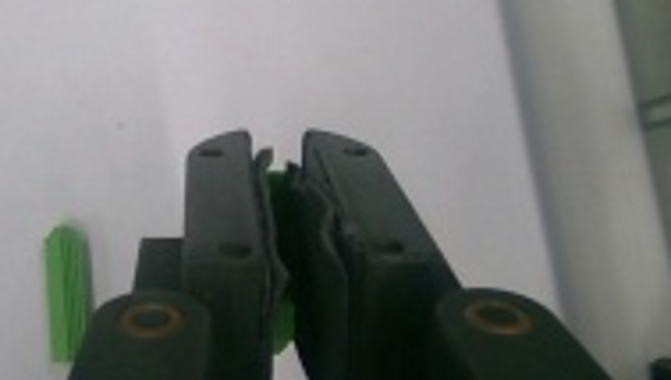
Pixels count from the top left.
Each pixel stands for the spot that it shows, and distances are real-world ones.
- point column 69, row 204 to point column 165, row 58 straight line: 3 cm
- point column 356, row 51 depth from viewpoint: 16 cm
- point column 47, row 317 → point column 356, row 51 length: 8 cm
